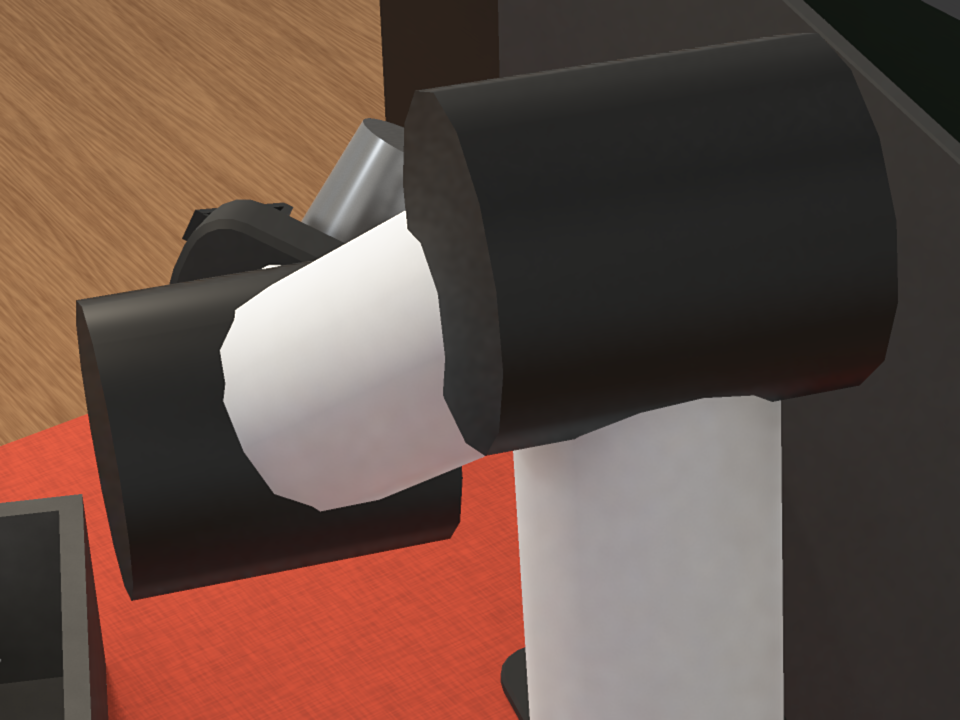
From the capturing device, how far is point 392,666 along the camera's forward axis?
142.3cm

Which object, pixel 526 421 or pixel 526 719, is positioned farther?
pixel 526 719

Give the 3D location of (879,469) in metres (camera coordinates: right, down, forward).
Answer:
(0.169, 0.046, 1.050)

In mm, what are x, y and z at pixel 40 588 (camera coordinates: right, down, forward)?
(-244, 127, 1379)

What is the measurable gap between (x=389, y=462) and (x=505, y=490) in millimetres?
804

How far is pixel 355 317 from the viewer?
73.3cm

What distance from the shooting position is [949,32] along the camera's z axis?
3.845ft

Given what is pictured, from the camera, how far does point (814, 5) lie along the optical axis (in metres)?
1.251

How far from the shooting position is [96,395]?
816 mm

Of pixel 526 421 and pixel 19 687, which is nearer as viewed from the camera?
pixel 526 421

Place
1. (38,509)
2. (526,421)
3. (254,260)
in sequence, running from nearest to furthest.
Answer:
(526,421) < (254,260) < (38,509)

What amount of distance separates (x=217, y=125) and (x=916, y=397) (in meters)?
2.991

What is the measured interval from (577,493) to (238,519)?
0.149 m

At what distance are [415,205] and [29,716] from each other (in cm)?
75.8

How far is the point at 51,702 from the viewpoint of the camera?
139.8 centimetres

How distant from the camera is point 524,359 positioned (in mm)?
640

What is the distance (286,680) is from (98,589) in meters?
0.146

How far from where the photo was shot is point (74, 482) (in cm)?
157.9

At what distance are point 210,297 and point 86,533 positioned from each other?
1.893 feet

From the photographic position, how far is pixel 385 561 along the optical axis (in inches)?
59.21

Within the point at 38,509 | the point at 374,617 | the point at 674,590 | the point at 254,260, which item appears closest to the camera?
the point at 674,590

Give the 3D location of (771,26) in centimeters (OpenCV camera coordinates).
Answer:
(12.4, -14.2, 106.1)
